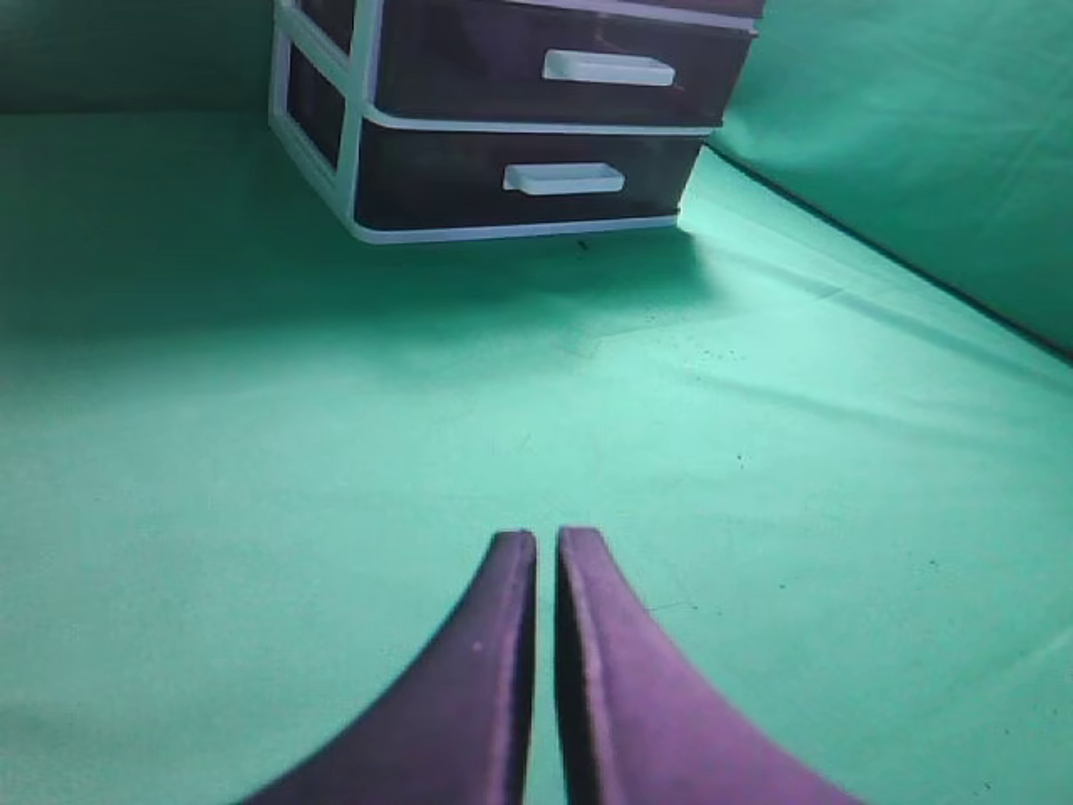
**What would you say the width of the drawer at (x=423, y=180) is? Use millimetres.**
roughly 77 millimetres

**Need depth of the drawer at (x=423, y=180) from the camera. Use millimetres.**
roughly 625 millimetres

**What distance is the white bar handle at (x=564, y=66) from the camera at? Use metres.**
roughly 0.599 metres

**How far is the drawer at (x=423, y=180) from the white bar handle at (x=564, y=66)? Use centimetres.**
roughly 13.3 centimetres

